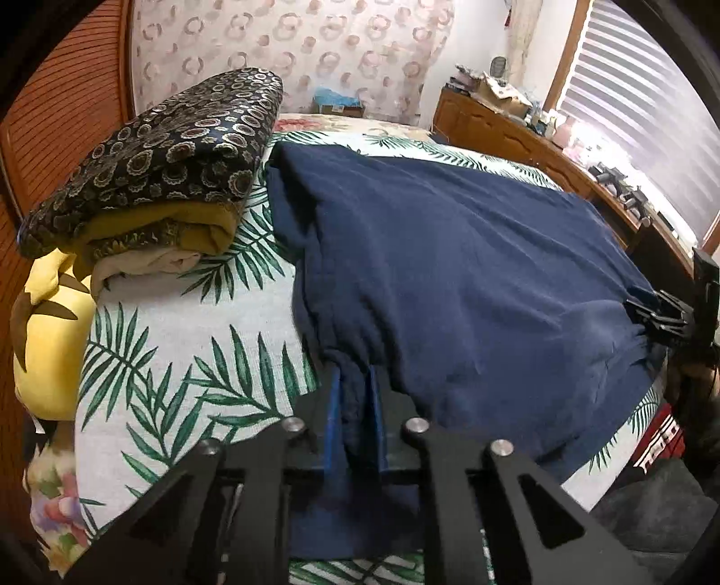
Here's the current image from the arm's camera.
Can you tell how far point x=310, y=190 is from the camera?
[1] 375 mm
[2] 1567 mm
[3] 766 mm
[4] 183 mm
4

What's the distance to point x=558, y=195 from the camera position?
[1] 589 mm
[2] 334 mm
2

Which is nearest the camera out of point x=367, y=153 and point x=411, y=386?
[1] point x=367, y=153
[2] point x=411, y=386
2

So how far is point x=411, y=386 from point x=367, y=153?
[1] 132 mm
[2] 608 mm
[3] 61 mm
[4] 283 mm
4

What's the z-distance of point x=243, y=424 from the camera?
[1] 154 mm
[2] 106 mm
2

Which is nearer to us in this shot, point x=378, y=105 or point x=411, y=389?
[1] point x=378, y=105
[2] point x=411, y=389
2

